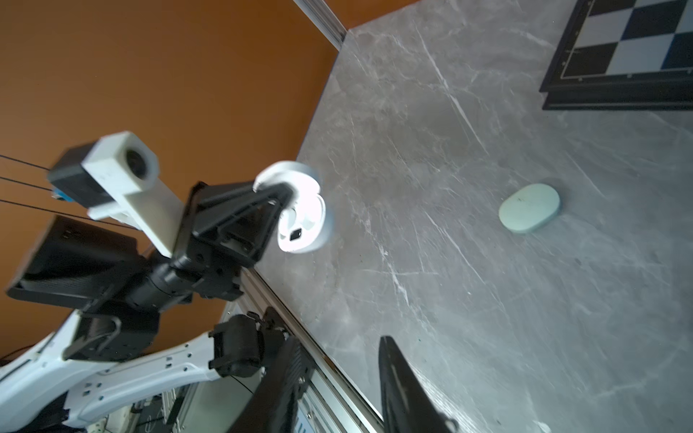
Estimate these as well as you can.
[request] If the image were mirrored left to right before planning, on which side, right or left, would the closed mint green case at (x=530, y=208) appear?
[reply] Left
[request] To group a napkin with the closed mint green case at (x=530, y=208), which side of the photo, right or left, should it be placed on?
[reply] Right
